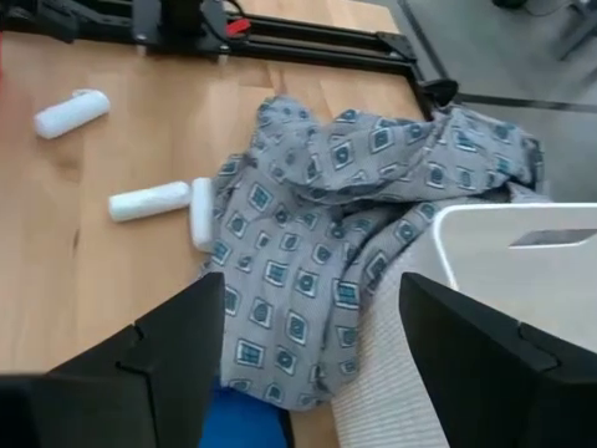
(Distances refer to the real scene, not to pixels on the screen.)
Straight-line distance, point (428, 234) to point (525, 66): 292.3 centimeters.
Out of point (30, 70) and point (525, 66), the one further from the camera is point (525, 66).
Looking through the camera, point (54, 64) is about 45.7 centimeters away.
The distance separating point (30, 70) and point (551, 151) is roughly 243.6 centimeters.
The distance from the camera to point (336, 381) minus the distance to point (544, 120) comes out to -205.6 centimeters.
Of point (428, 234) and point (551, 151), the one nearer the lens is point (428, 234).
